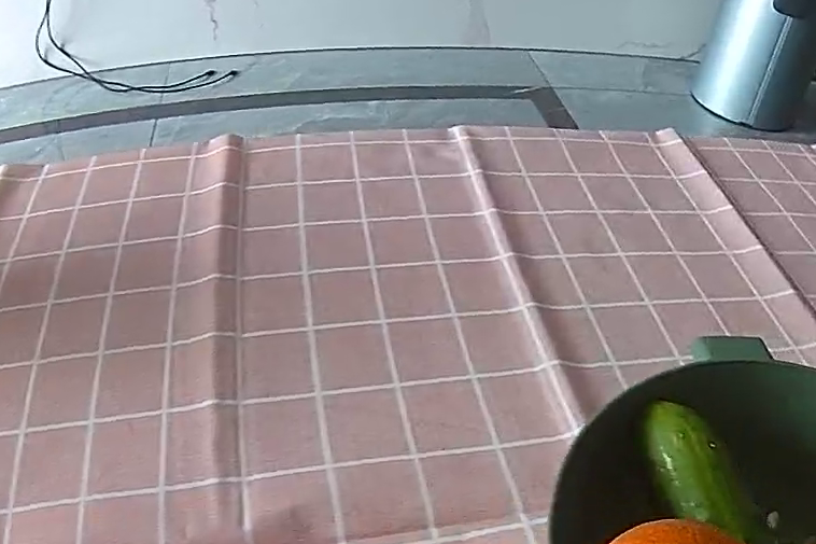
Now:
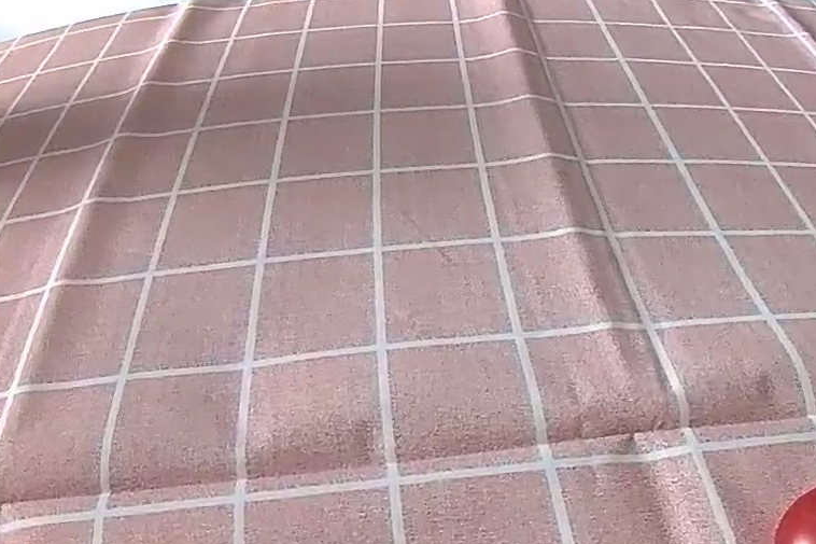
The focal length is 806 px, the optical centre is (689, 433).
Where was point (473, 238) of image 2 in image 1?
[151, 410]
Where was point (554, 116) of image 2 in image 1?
[229, 294]
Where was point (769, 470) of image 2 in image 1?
out of view
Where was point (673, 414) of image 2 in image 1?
out of view
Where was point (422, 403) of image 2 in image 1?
[102, 538]
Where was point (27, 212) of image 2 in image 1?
out of view
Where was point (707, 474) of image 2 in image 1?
out of view
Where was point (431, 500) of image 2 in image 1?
out of view
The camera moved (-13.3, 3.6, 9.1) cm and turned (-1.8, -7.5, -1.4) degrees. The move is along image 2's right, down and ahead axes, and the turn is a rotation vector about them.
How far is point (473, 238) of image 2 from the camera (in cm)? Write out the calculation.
Match in image 1: (151, 410)
Lens distortion: too large to triangulate
Depth ~ 24.3 cm
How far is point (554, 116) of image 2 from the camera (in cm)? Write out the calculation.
Match in image 1: (229, 294)
Lens distortion: too large to triangulate
Depth ~ 29.7 cm
